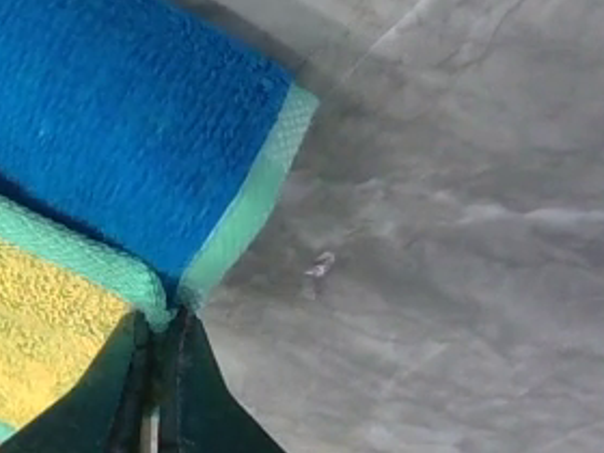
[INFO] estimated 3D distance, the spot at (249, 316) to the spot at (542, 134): 6.9 centimetres
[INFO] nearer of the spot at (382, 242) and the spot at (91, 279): the spot at (91, 279)
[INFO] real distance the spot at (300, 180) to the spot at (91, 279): 4.2 centimetres
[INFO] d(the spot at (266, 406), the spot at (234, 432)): 10.6 centimetres
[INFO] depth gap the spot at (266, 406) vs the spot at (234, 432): 10.4 centimetres
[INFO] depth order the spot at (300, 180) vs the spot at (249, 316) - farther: the spot at (249, 316)
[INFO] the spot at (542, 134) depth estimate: 14.3 centimetres
